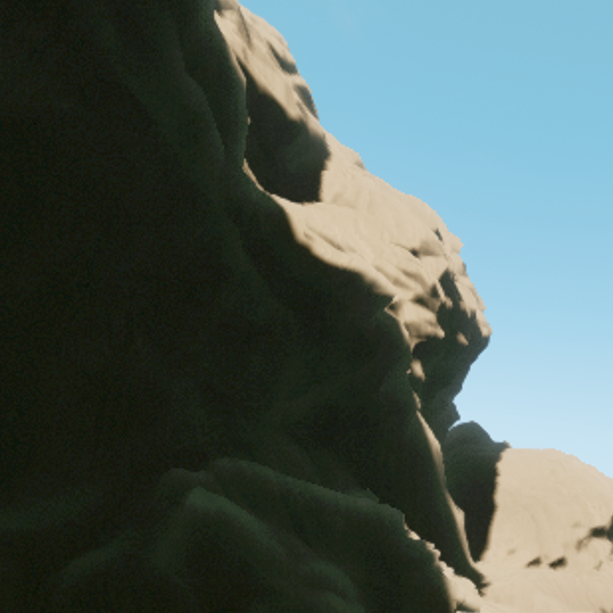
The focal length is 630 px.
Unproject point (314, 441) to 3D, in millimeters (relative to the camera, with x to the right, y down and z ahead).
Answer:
(640, 6544, 31400)

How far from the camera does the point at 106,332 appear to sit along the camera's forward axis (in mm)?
19337

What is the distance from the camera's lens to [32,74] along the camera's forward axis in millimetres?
17308

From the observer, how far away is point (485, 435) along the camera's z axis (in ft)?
242

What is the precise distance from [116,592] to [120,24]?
1468 centimetres

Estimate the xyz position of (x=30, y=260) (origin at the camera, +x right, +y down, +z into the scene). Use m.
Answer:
(-6.97, -1.22, 17.94)

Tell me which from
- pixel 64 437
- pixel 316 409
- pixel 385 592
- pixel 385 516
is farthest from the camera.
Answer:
pixel 316 409

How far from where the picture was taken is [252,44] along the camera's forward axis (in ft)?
175

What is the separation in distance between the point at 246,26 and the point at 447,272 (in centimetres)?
2665

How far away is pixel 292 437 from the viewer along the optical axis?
30.7 meters

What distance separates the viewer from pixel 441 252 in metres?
54.0

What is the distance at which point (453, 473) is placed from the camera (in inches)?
2073

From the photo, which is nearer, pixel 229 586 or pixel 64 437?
pixel 229 586

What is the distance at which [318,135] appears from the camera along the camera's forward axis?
57.4 metres

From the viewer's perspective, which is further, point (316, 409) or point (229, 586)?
point (316, 409)

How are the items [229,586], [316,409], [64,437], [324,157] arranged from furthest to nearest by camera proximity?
[324,157]
[316,409]
[64,437]
[229,586]

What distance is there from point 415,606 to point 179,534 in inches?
487

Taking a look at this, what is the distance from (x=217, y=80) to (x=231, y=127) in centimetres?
244

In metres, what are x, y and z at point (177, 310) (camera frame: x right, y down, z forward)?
(-4.17, 0.11, 22.68)

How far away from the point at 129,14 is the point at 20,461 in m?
11.9

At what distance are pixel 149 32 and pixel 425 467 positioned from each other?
2955cm

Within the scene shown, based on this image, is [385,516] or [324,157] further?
[324,157]

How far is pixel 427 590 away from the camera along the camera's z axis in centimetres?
2416
